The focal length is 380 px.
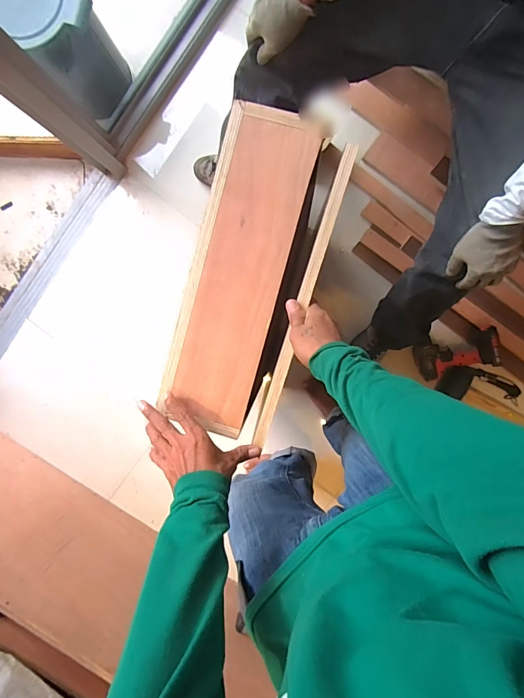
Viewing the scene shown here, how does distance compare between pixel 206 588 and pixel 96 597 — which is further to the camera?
pixel 96 597

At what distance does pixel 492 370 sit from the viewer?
44.67 inches

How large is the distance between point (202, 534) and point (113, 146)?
1.14 metres

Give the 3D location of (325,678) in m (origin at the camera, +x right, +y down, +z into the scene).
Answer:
(0.041, 0.215, 0.246)

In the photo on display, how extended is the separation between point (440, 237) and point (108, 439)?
1.20 m

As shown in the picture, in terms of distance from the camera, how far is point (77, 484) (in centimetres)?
126.9

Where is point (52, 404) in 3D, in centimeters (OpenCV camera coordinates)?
(-73.0, 19.3, 131.6)

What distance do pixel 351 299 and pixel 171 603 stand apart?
3.334 feet

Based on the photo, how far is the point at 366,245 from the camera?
3.719ft

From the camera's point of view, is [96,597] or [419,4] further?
[96,597]

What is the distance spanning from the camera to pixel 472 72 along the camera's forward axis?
2.057 feet

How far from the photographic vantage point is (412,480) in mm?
352

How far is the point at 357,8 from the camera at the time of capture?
0.66 metres

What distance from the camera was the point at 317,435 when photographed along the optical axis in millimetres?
1226

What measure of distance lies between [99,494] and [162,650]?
1.12 meters

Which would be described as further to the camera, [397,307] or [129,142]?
[129,142]

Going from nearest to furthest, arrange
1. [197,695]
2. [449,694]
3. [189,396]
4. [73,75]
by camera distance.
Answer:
1. [449,694]
2. [197,695]
3. [189,396]
4. [73,75]

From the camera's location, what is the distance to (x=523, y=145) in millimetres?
633

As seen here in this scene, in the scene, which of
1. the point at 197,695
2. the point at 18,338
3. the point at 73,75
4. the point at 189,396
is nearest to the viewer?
the point at 197,695

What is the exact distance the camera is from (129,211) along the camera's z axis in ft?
3.99

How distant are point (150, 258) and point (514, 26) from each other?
3.461ft

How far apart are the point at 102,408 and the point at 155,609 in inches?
43.85

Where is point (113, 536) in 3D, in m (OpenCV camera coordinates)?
(-0.445, 0.563, 1.134)
